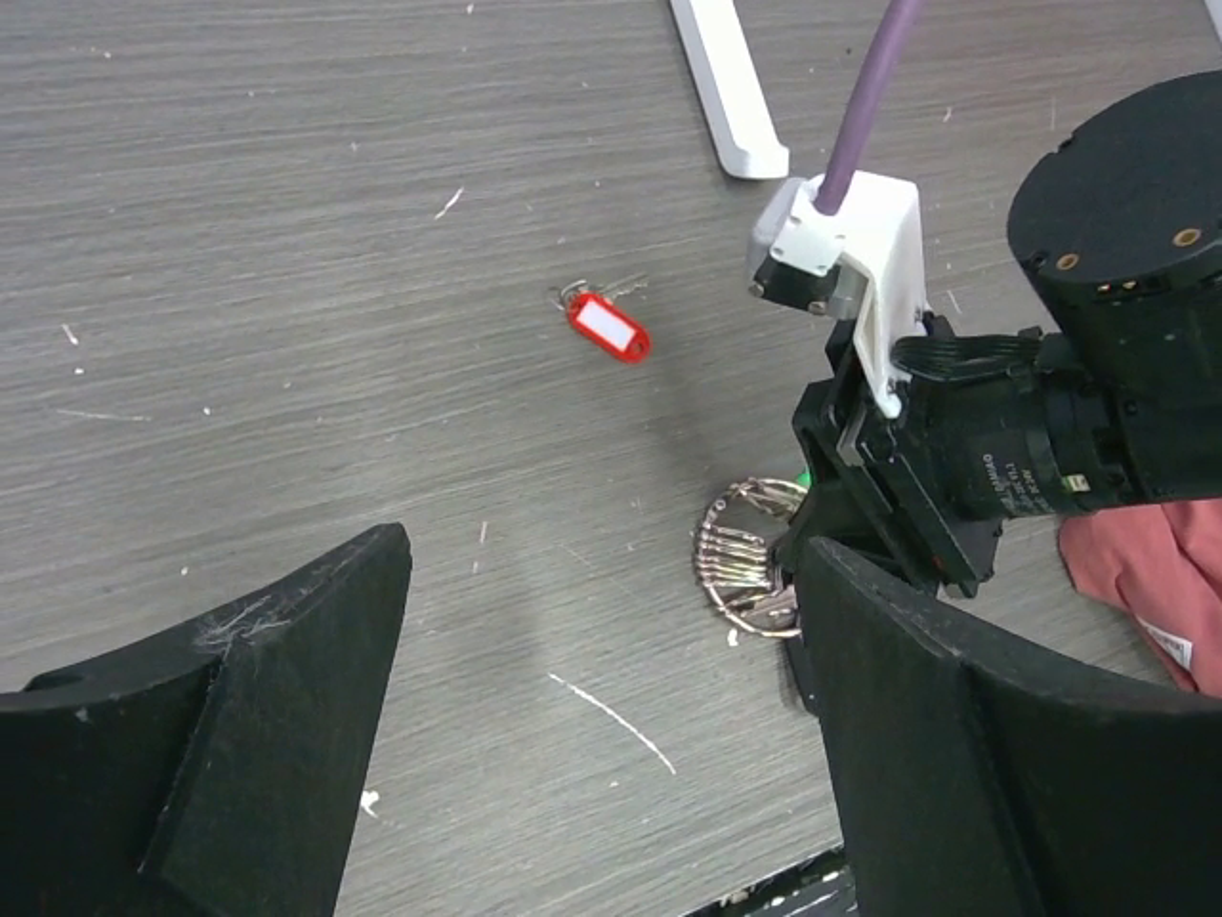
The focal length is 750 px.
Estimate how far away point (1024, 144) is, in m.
0.513
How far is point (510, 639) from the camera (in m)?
0.356
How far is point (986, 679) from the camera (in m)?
0.078
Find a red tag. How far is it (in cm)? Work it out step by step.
Location: (596, 319)
Opposite edges: (574, 301), (645, 355)
Size in the image = √((645 - 574)² + (355 - 301)²) = 89 px
Physical size ≈ 4.8 cm
Distance from the camera = focal length × physical size / size in the image = 750 × 4.8 / 89 = 40.4 cm
